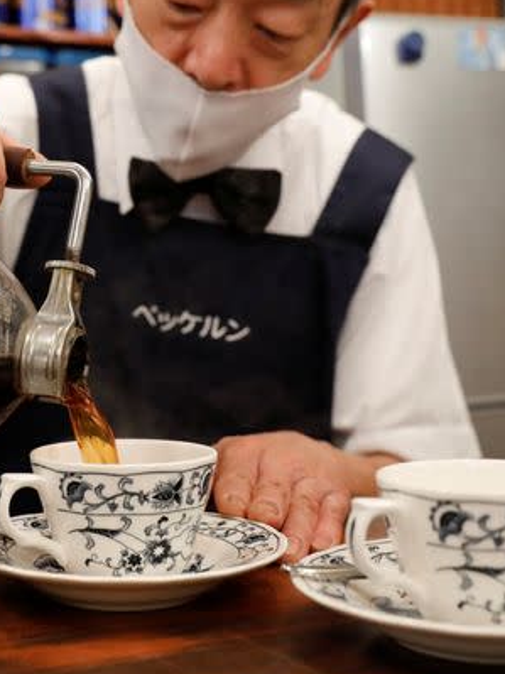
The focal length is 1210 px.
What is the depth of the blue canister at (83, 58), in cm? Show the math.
Opposite edges: (52, 54), (108, 53)
Real size ≈ 14.2 cm
Size in the image = √((108 − 52)² + (54 − 53)²) = 56 px
Distance = focal length × real size / size in the image = 1210 × 14.2 / 56 = 306.8 cm
